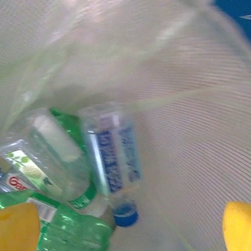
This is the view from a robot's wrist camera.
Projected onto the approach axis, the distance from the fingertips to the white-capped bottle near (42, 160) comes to 158 mm.
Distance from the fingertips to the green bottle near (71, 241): 202 mm.
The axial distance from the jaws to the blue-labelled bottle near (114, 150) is 177 mm.
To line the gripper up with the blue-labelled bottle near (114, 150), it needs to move 17 mm left.
